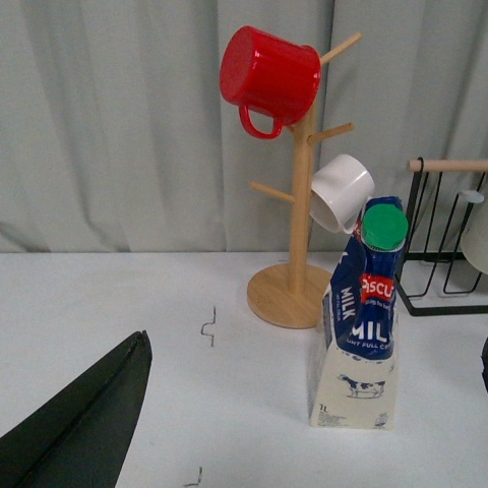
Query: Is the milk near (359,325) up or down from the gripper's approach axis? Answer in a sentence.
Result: Shift down.
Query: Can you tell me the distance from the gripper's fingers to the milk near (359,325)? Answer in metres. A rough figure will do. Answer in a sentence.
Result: I'd put it at 0.19 m.
